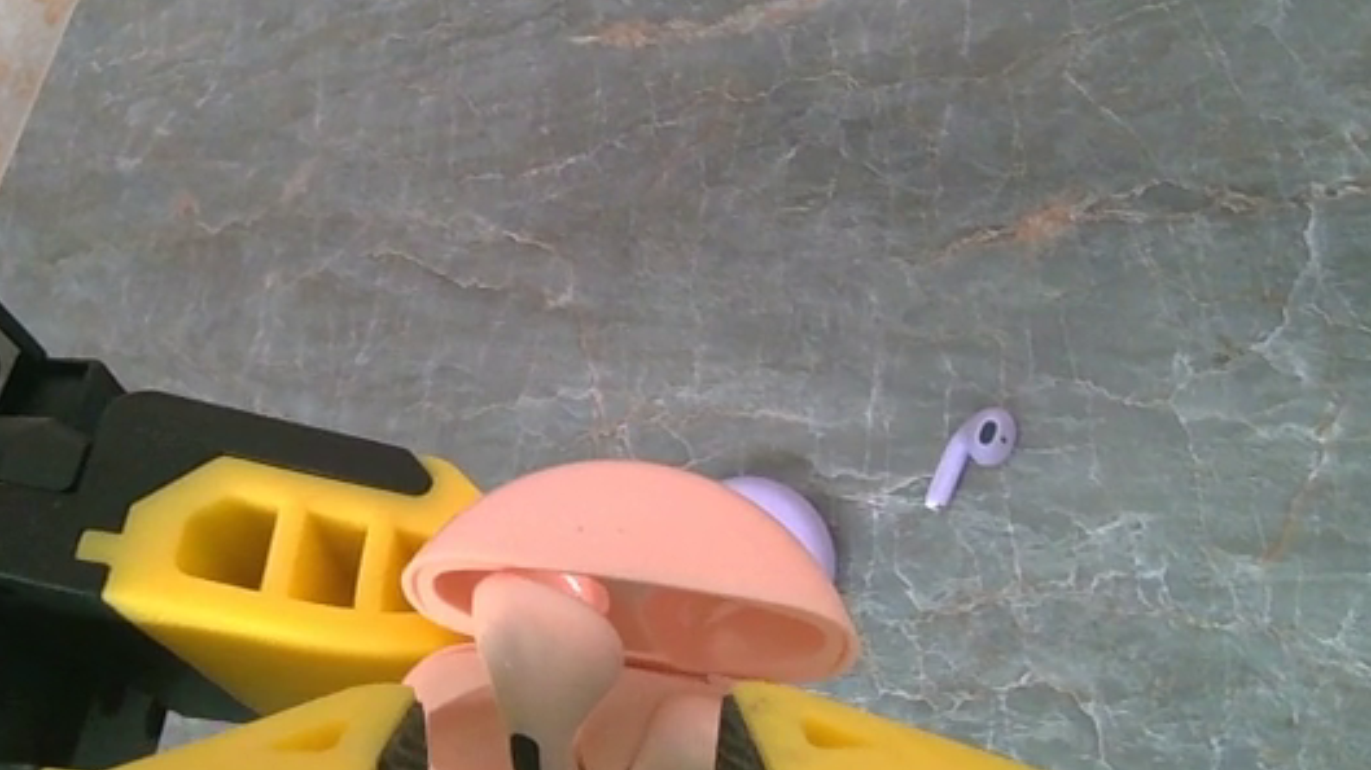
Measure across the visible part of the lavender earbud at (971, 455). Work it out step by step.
True span ≈ 3.3 cm
Edge pixels: (925, 502), (1013, 414)
Span in pixels = sqrt((1013 - 925)^2 + (502 - 414)^2) = 124 px
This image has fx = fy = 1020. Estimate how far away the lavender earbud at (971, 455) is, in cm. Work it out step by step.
Depth = focal length * true span / span in pixels = 1020 * 3.3 / 124 = 27.1 cm
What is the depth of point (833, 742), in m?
0.08
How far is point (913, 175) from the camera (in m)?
0.31
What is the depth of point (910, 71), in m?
0.32
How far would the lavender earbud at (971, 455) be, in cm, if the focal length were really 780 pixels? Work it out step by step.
Depth = focal length * true span / span in pixels = 780 * 3.3 / 124 = 20.8 cm
